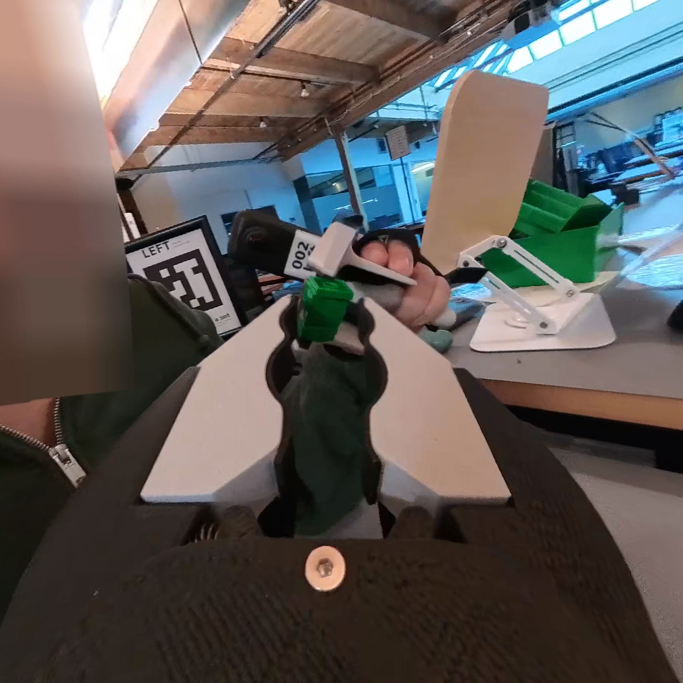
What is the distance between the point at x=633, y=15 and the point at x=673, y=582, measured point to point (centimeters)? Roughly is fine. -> 715 centimeters.
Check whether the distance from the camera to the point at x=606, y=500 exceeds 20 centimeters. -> Yes.
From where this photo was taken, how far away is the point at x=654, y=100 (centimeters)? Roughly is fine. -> 470 centimeters.
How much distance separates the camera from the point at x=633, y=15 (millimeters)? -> 4530 millimeters.
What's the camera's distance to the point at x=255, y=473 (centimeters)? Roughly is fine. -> 7 centimeters.
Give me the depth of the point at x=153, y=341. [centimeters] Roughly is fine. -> 34 centimeters.
